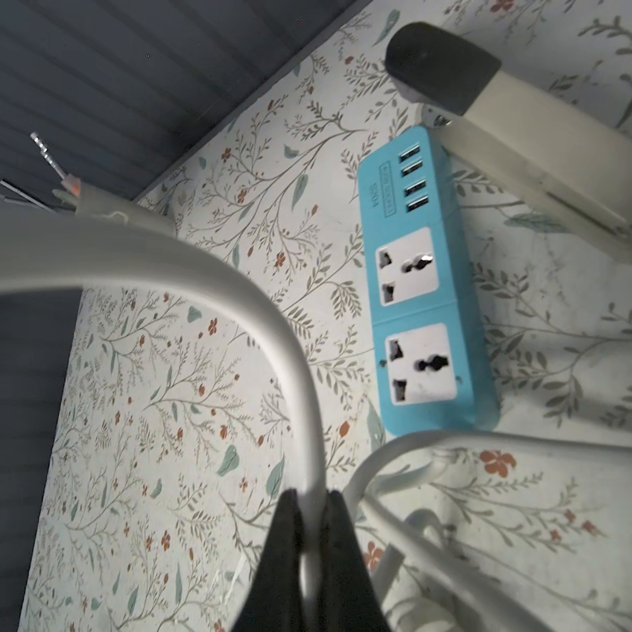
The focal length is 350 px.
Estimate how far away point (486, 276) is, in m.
0.19
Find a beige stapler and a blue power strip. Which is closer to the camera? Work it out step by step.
Beige stapler: pixel (542, 137), depth ≈ 14.3 cm
Blue power strip: pixel (422, 307), depth ≈ 17.7 cm
Comparison: 14.3 < 17.7
Closer to the camera: beige stapler
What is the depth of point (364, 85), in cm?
28.0
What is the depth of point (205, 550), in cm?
30.4
